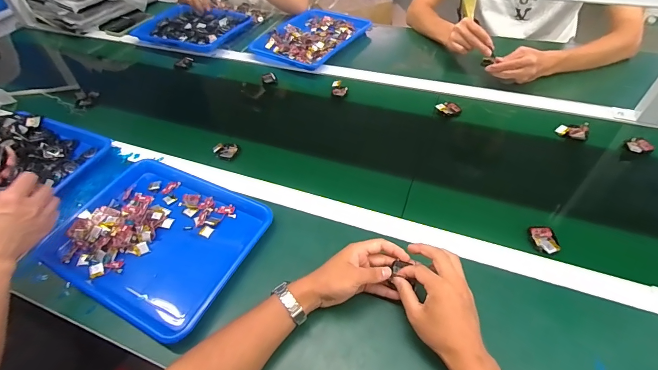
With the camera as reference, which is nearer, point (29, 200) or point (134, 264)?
point (29, 200)

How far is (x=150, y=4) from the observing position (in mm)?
1229

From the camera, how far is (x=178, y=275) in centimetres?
53.8

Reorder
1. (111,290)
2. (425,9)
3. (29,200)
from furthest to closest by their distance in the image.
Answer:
(425,9) → (111,290) → (29,200)

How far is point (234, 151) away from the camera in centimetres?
71.5

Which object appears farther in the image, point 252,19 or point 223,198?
point 252,19

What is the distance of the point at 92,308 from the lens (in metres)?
0.516

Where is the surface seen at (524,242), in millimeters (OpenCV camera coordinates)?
(311, 92, 545)

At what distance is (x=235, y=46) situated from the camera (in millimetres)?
1021

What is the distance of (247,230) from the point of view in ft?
1.876

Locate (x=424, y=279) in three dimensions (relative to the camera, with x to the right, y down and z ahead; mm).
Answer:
(117, 116, 419)

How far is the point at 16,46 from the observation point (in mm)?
1254

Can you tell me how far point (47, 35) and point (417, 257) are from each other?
4.926 feet

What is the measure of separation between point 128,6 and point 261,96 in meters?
0.533

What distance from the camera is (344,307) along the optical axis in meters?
0.487

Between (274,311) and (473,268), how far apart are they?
304mm

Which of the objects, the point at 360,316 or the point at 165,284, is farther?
the point at 165,284

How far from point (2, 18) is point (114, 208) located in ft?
4.868

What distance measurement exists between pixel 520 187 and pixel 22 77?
1822 millimetres

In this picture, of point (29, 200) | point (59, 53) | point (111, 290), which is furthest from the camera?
point (59, 53)

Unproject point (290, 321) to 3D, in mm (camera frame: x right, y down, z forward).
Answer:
(-50, 176, 440)

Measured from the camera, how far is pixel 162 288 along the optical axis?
525 millimetres

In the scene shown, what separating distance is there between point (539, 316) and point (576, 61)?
2.089ft
